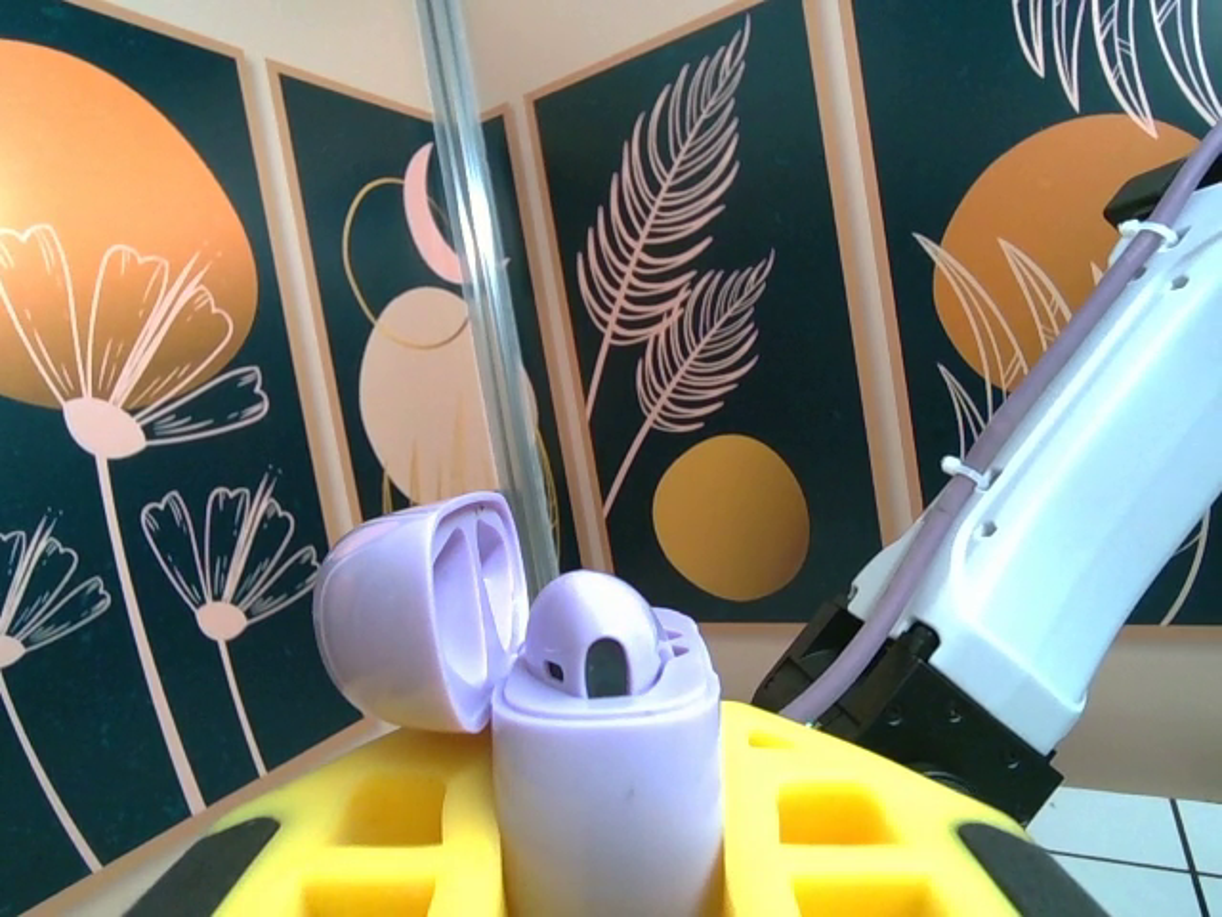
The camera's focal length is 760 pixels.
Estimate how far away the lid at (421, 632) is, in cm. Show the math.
Real size ≈ 2.1 cm
Edges: (421, 507), (421, 728)
Size in the image = 728 - 507 = 221 px
Depth = focal length · real size / size in the image = 760 · 2.1 / 221 = 7.2 cm
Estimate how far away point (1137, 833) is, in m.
0.538
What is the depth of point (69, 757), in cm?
50.1
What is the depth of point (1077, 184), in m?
0.610
